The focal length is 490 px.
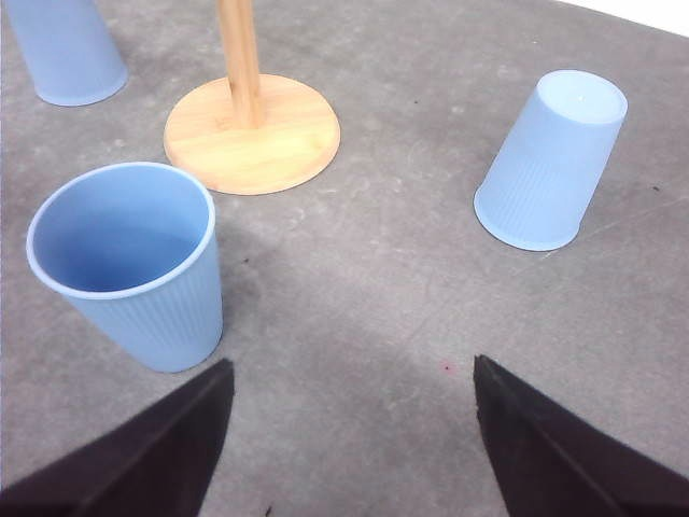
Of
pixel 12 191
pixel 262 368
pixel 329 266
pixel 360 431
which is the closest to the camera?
pixel 360 431

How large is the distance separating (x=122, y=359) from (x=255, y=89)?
0.226 m

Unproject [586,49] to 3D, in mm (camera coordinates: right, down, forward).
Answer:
(260, -233, 549)

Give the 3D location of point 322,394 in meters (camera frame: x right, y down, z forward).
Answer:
(-0.019, 0.083, 0.295)

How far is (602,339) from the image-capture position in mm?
327

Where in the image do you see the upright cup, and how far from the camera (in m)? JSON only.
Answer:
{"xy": [130, 260], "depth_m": 0.289}

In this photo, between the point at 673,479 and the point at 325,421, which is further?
the point at 325,421

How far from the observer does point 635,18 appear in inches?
23.35

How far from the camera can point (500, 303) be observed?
34.1cm

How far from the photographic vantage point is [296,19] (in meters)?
0.558

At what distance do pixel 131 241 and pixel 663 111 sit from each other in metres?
0.500

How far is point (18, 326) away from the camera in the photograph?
0.313m

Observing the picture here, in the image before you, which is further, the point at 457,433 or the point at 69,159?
the point at 69,159

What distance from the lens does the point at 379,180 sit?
409 millimetres

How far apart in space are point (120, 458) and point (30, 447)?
0.248 m

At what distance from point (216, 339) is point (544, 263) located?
0.240m

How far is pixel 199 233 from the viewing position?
265mm

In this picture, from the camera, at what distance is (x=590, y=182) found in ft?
1.090
